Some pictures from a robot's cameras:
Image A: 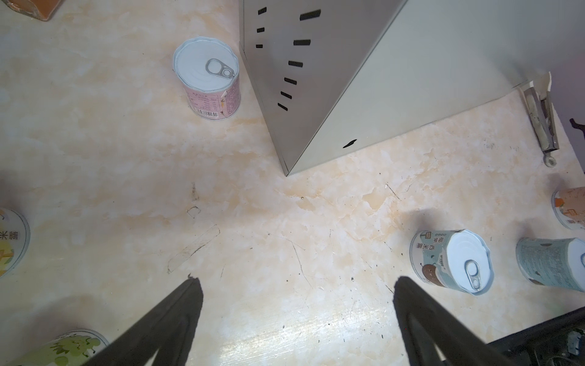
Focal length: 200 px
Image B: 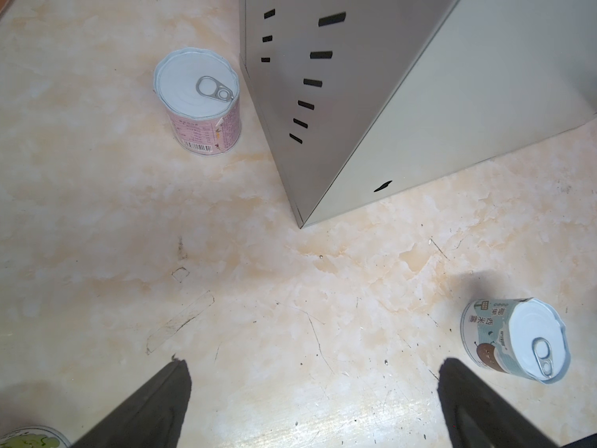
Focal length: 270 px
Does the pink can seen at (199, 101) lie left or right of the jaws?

left

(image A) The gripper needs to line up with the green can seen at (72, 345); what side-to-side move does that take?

left by 20.1 centimeters

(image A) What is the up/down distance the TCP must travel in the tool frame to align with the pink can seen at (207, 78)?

up by 7.4 centimeters

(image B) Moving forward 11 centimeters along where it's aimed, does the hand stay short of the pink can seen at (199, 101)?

yes

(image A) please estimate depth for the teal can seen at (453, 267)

25.6 centimeters

